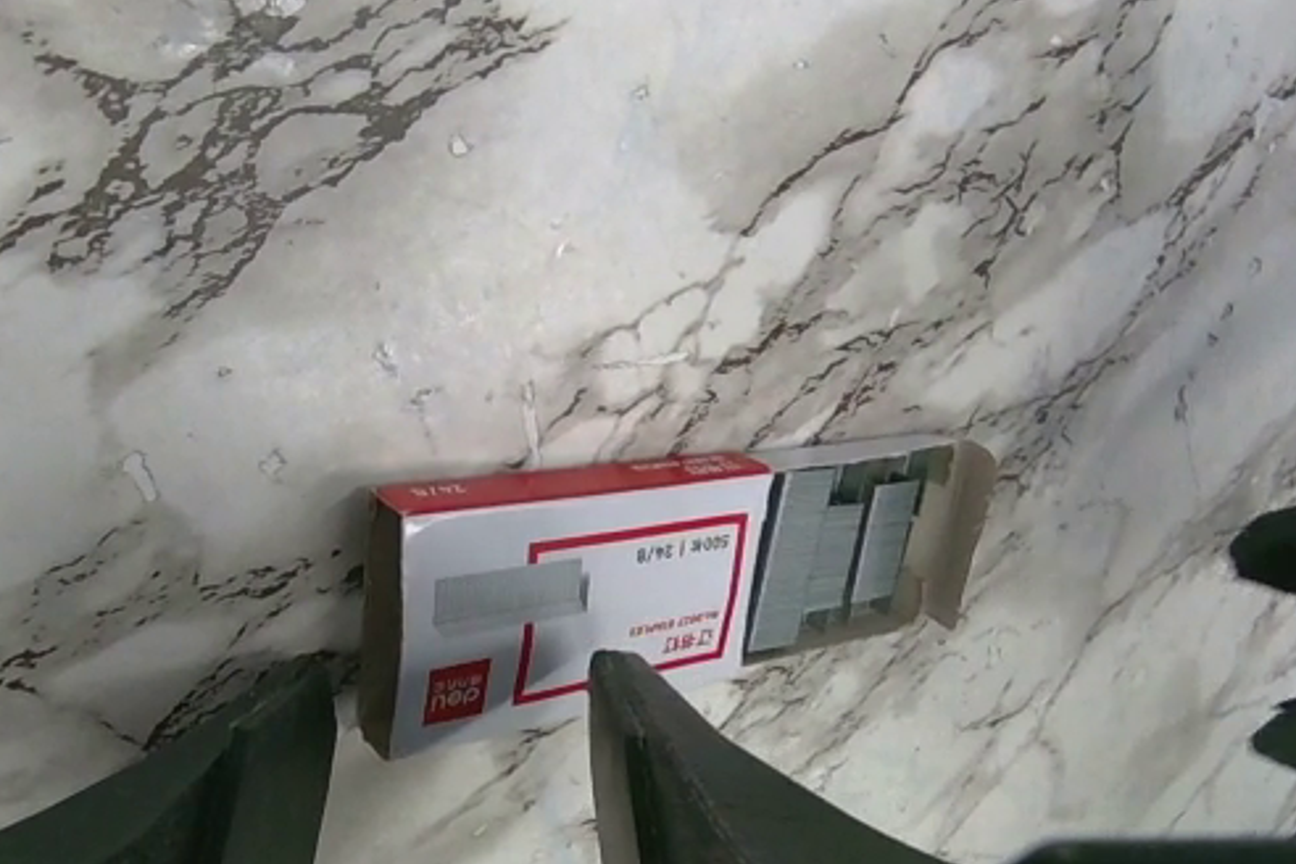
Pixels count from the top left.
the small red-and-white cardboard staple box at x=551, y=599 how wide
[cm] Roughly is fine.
Approximately 4 centimetres

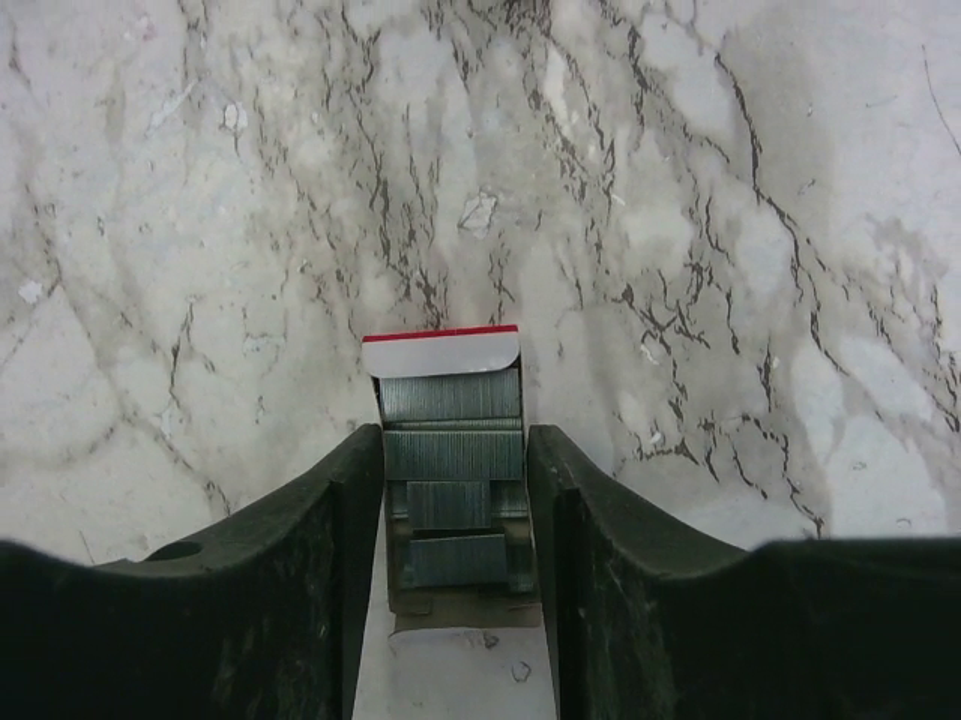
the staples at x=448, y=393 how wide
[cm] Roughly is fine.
Approximately 1 centimetre

